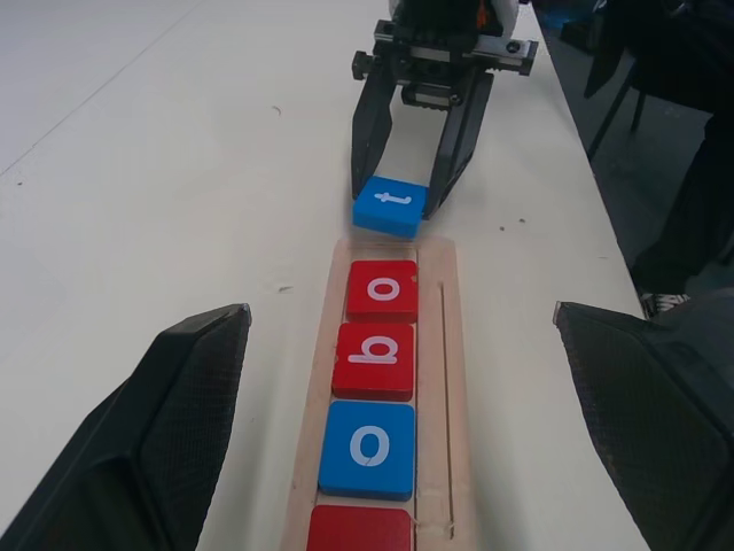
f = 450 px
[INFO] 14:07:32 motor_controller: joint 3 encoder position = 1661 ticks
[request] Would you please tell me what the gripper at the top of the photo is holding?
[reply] A blue block with a white letter
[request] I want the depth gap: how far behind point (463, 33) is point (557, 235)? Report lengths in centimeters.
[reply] 3.2 centimeters
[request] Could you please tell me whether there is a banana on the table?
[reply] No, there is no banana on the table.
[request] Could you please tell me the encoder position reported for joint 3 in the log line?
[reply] The reported encoder position for joint 3 is 1661 ticks.
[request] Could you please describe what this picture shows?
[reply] A robot gripper holds a blue lettered block at the end of a wooden tray of red and blue lettered blocks on a white table, with the dark fingers of another gripper in the foreground.
